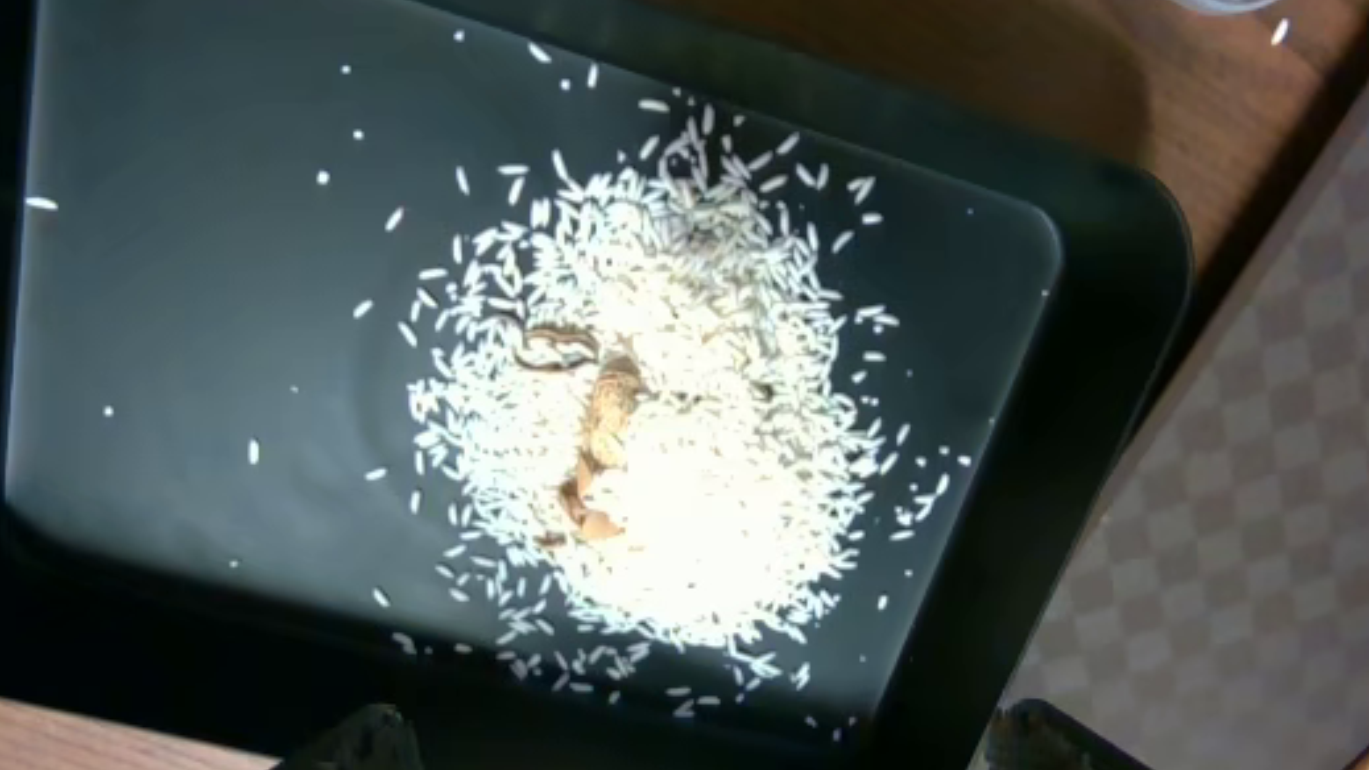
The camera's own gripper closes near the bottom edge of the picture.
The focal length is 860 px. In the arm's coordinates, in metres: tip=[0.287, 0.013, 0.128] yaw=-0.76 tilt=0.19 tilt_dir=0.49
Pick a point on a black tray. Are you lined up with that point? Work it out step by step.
Black tray: at (67, 605)
Going straight down, the gripper lands at: (664, 436)
Offset right in the image ≈ -0.160 m
Offset up in the image ≈ -0.048 m
Image right, in the arm's axes = (cos(yaw), sin(yaw)) = (cos(-0.76), sin(-0.76)) = (0.725, -0.689)
Image up, in the arm's axes = (-sin(yaw), cos(yaw)) = (0.689, 0.725)
Move = offset right × image right + offset up × image up = -0.160 × (0.725, -0.689) + (-0.048) × (0.689, 0.725) = (-0.149, 0.075) m
New position = tip + move = (0.287, 0.013) + (-0.149, 0.075) = (0.138, 0.088) m
Distance to move = √((-0.149)² + 0.075²) = 0.167 m
Lined up (within 0.02 m)? 0.167 ≥ 0.02, so no
